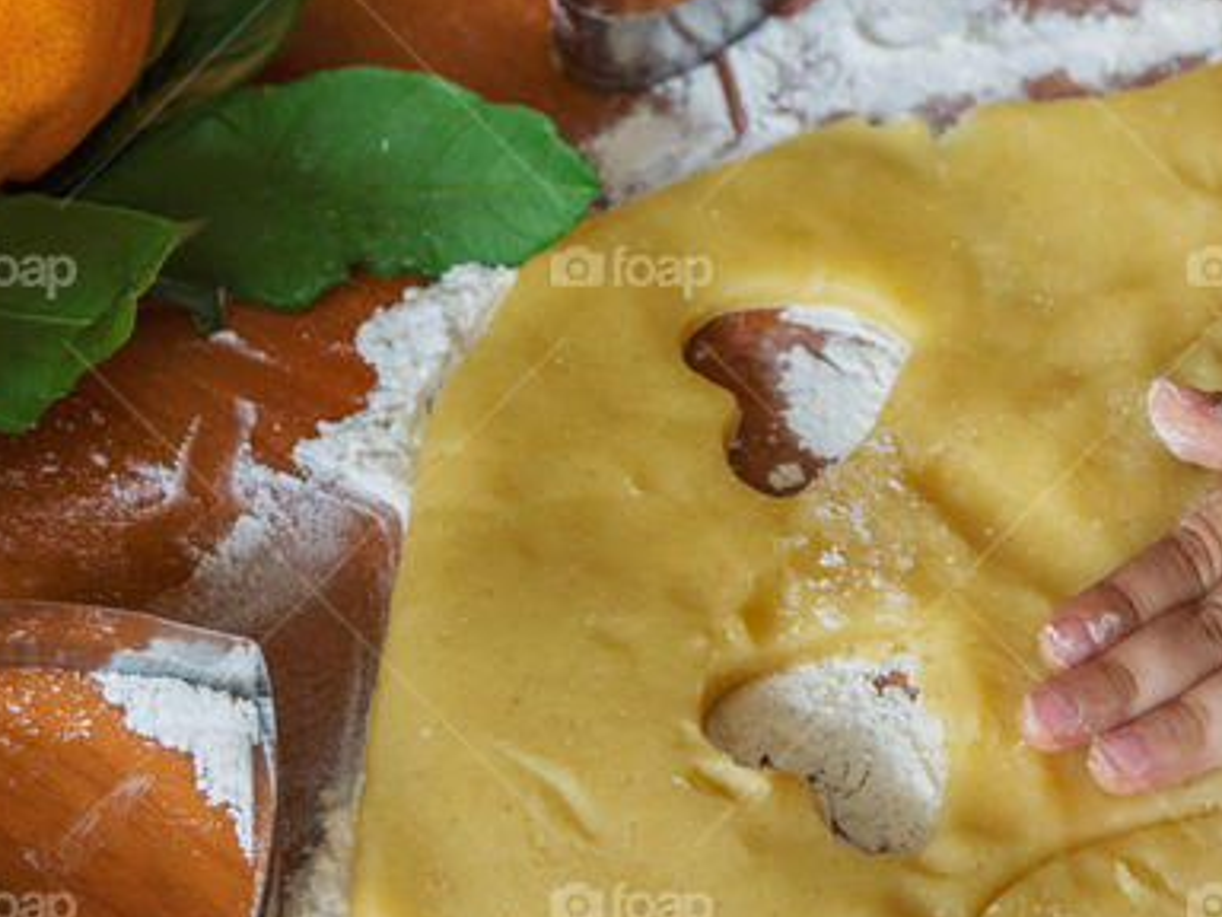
Operator: Next, the distance between the spot at pixel 886,141 and the green leaf near 351,183. (Unit: inches) Just the number.
Robot: 3.3
Operator: Next, the distance between the spot at pixel 52,864 and the spot at pixel 345,221. (Unit: inches) Just the number.
Robot: 4.2
Operator: Could you estimate how far the green leaf near 351,183 is from the camera (inches)? Just the number.
Robot: 19.3
